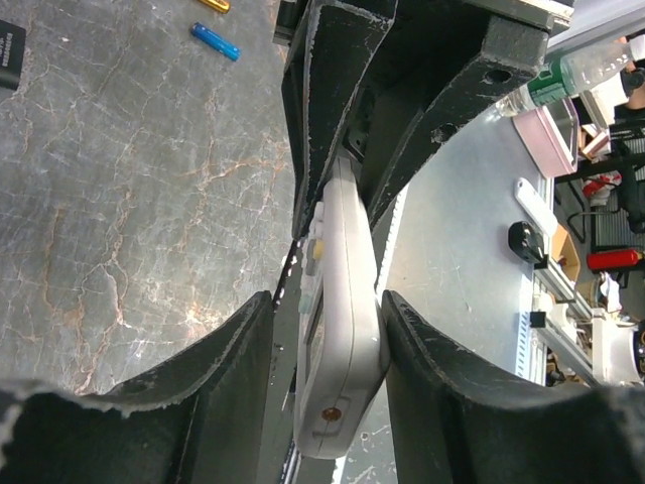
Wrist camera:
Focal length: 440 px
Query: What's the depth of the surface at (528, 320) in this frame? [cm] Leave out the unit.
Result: 73.5
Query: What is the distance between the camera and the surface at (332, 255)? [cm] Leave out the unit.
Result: 13.7
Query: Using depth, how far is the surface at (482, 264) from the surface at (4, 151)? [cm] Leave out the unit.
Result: 58.5
